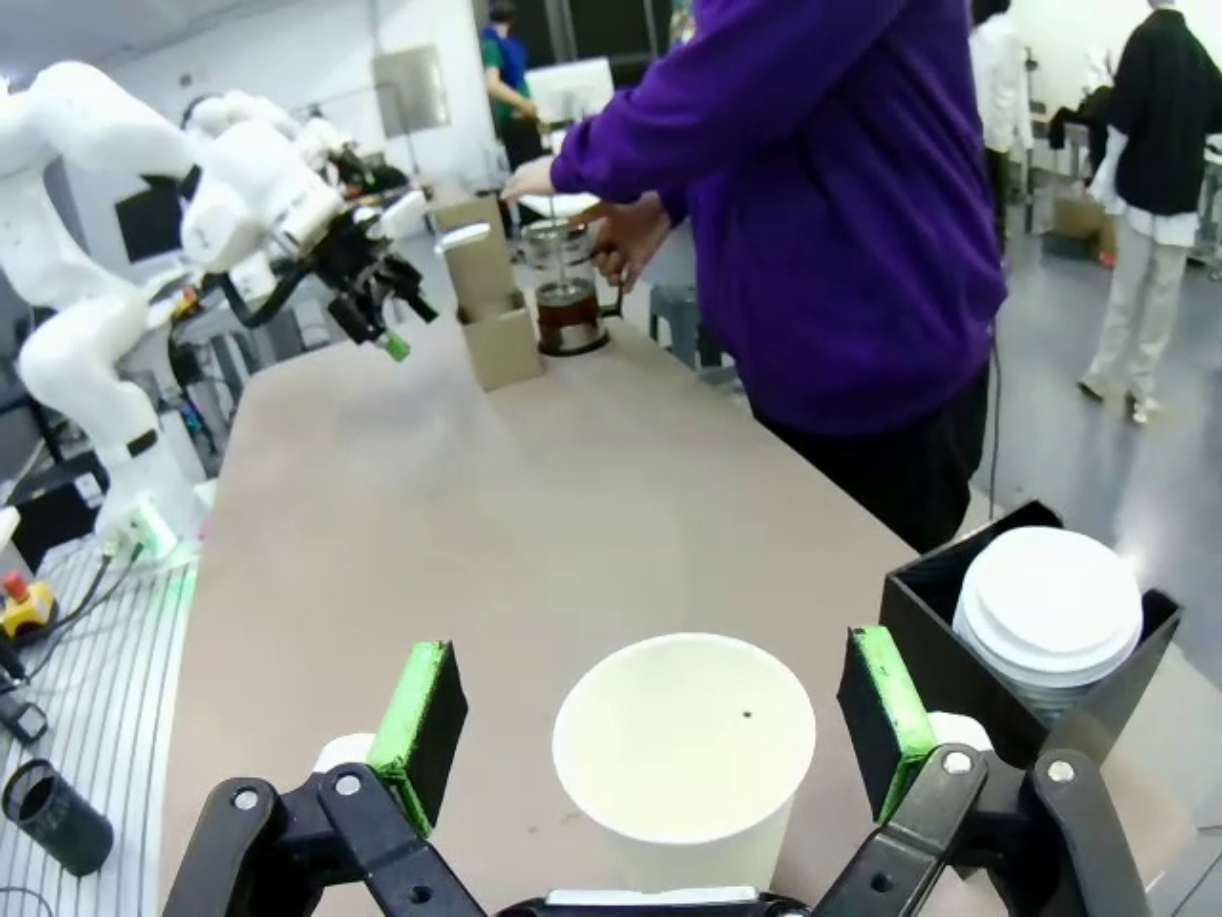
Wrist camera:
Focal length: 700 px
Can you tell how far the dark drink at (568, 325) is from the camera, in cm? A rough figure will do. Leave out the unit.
91

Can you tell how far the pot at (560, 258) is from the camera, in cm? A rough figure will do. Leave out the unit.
86

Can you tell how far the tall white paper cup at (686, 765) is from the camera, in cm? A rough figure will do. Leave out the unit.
25

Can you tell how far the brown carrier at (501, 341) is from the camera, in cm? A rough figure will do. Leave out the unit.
85

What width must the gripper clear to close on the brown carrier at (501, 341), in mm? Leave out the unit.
84

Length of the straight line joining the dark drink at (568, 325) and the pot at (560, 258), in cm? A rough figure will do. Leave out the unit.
9

